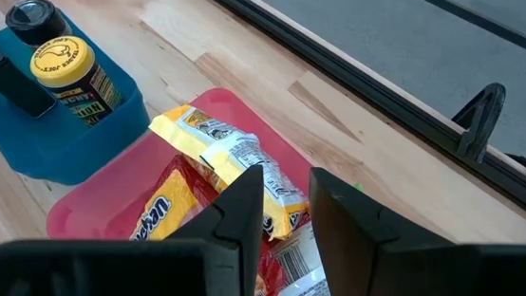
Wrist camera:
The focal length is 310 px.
If the robot grabbed at the view's centre and missed the yellow-capped jar, on which side of the yellow-capped jar did that attempt land, right or left? -> right
Turned a quarter turn clockwise, would the yellow-capped jar sit above the yellow snack packet located at (211,140) in the picture? -> yes
